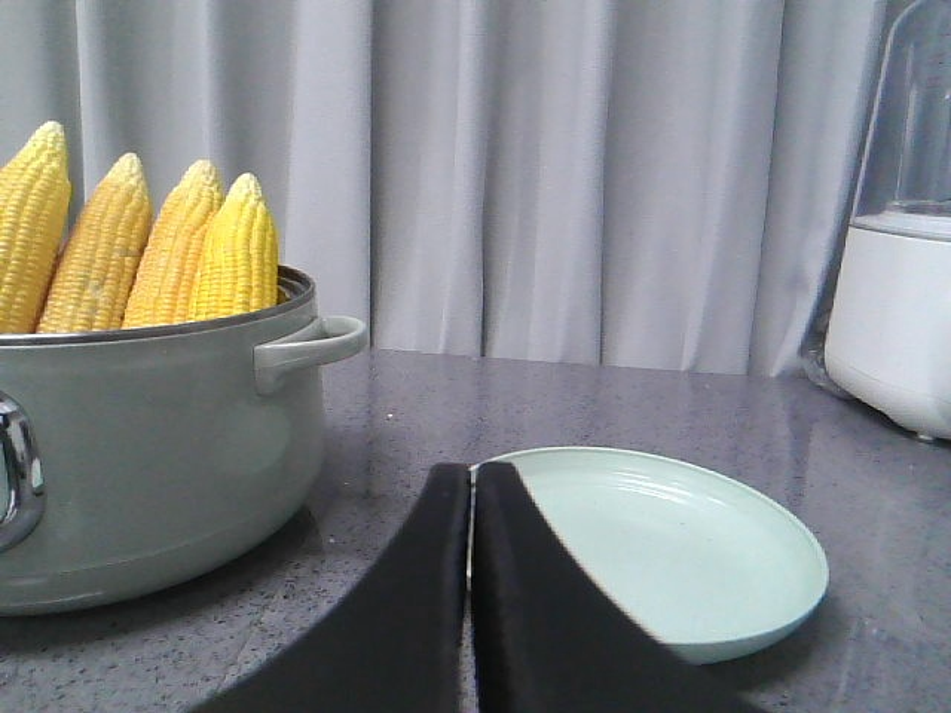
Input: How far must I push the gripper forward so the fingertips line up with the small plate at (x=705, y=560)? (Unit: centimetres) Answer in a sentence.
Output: Counting only the direction the gripper points, the small plate at (x=705, y=560) is ahead of the jaw tips by 22.5 cm.
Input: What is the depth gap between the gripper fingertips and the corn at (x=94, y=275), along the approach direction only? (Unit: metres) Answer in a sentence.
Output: The forward offset of the corn at (x=94, y=275) from the gripper's fingertips along the tool axis is 0.322 m.
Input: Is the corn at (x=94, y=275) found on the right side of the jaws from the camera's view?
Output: no
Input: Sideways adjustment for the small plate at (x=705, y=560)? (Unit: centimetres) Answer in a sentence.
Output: The side-to-side move that centers the gripper on the small plate at (x=705, y=560) is 12.5 cm right.
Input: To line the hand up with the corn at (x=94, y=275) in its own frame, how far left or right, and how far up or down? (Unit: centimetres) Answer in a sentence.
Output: The in-plane displacement from the gripper axis to the corn at (x=94, y=275) amounts to 21.9 cm left and 5.3 cm down.
